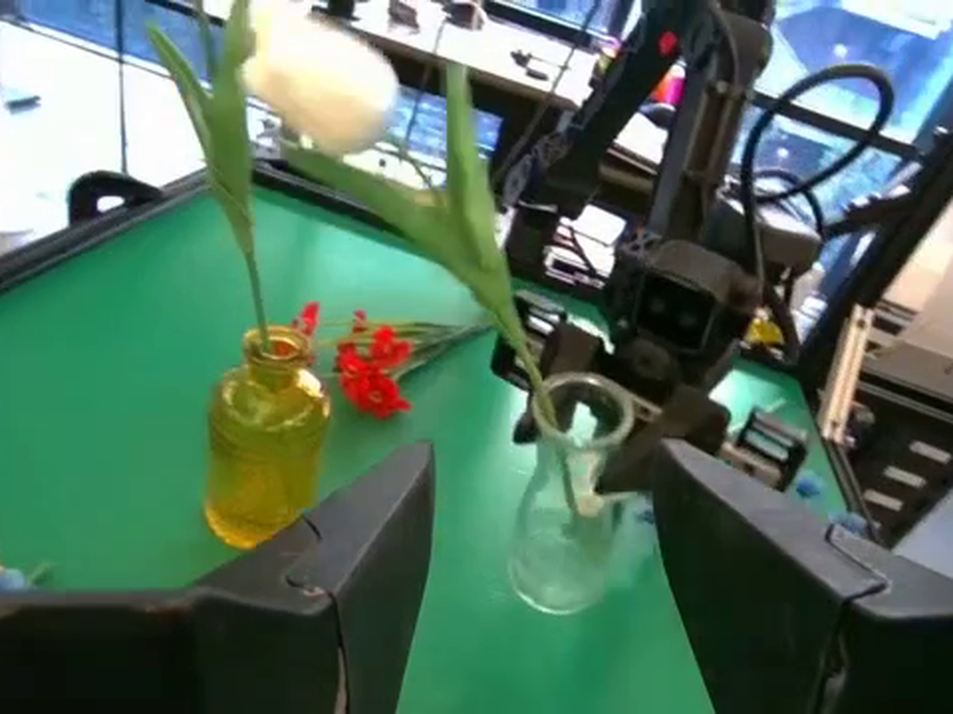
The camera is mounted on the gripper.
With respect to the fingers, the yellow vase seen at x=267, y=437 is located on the left.
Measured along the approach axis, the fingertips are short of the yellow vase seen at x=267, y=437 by 21.3 centimetres.
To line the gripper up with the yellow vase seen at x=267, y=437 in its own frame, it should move 12.8 centimetres left and 9.9 centimetres down.
